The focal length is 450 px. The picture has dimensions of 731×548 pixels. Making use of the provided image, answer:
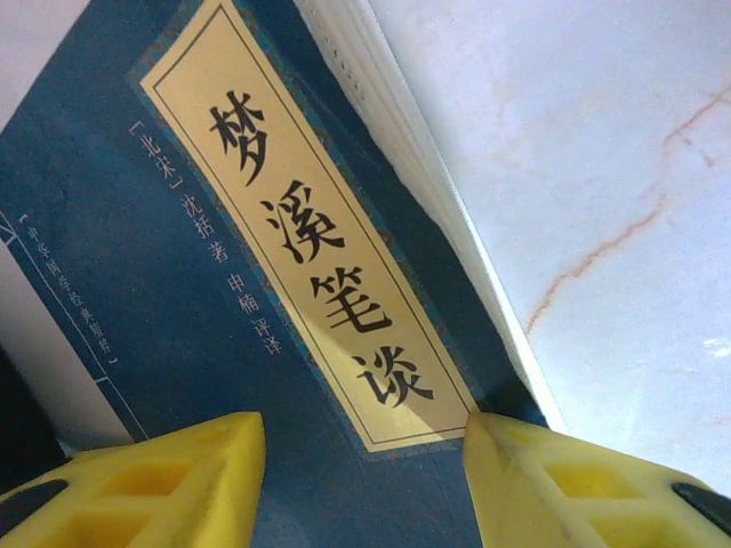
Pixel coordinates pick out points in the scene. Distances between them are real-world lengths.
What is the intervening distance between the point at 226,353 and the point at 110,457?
46 millimetres

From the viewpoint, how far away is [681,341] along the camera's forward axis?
0.079 meters

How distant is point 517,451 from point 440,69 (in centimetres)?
6.6

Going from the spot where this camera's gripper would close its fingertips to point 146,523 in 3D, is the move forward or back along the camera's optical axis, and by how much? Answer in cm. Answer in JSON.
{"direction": "back", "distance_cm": 3.8}

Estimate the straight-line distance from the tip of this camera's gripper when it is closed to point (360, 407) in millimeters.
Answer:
12

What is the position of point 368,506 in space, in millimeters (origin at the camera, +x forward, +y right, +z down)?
(119, 2, 63)

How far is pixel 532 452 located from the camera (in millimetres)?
73

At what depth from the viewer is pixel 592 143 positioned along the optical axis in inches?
2.87

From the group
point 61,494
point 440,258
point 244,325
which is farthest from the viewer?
point 244,325

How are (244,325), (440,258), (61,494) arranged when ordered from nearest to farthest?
(61,494), (440,258), (244,325)

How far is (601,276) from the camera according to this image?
8.0 centimetres

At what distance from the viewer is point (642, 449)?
0.293 ft

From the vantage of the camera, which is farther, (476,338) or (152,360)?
(152,360)

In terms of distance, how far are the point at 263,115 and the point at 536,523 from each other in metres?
0.084

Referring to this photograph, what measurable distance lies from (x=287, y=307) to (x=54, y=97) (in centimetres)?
7.9

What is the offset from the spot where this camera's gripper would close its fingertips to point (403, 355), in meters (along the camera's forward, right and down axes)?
(0.002, 0.007, -0.016)

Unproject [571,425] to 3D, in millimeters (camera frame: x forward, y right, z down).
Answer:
(94, 44, 32)

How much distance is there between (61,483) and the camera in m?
0.063

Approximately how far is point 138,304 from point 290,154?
0.218 ft

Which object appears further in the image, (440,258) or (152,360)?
(152,360)

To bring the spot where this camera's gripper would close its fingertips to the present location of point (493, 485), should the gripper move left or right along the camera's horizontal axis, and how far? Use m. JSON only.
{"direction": "right", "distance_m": 0.022}

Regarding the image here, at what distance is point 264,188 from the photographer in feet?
0.310

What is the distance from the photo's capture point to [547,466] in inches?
2.73

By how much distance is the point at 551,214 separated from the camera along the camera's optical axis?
0.261ft

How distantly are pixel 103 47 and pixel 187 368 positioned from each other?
0.082 meters

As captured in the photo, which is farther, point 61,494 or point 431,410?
point 431,410

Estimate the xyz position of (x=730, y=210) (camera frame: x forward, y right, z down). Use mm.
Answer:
(69, 57, -10)
